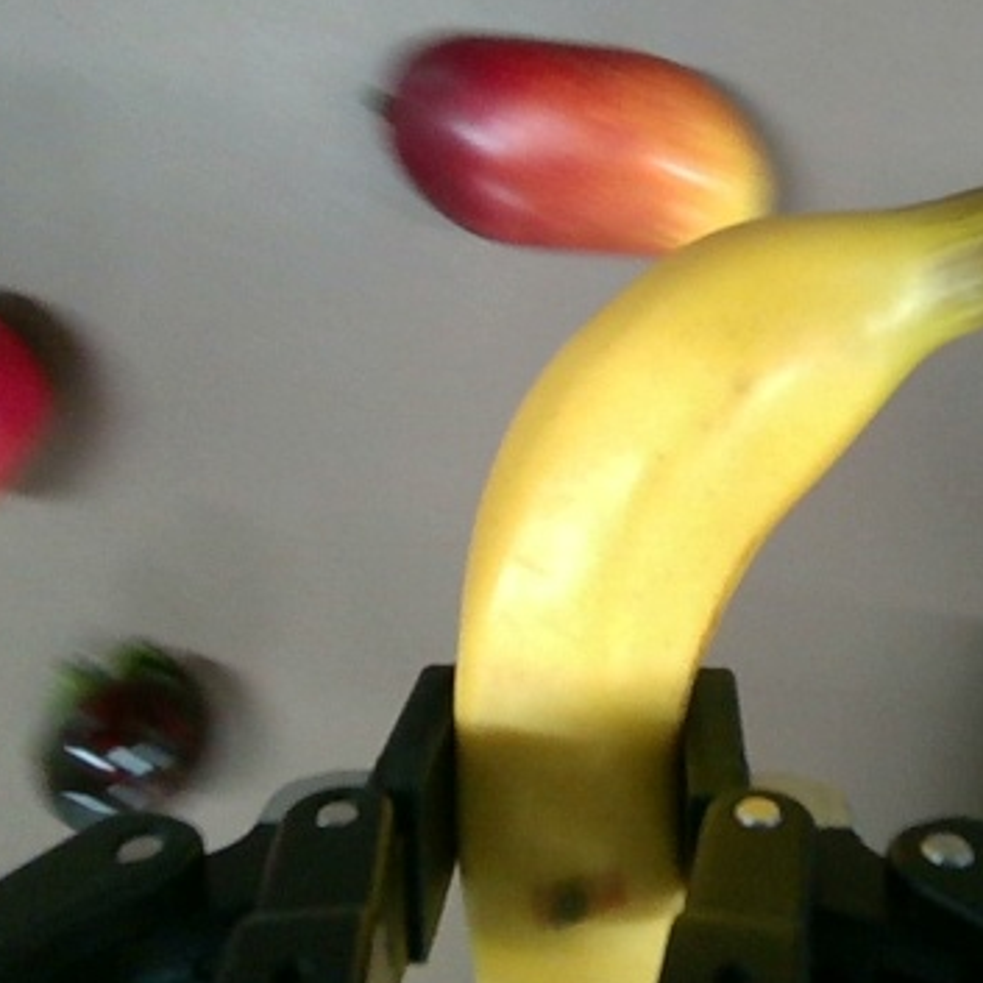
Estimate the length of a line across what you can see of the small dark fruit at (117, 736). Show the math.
True size: about 5.7 cm
Edges: (46, 719), (203, 758)
Size in the image = sqrt((203 - 46)^2 + (758 - 719)^2) = 162 px
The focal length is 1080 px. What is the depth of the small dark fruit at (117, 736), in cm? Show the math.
Depth = focal length * true size / size in the image = 1080 * 5.7 / 162 = 38.0 cm
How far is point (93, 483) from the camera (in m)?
0.412
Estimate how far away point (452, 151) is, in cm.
31.6
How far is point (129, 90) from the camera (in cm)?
38.0
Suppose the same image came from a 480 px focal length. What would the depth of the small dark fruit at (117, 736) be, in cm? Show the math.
Depth = focal length * true size / size in the image = 480 * 5.7 / 162 = 16.9 cm
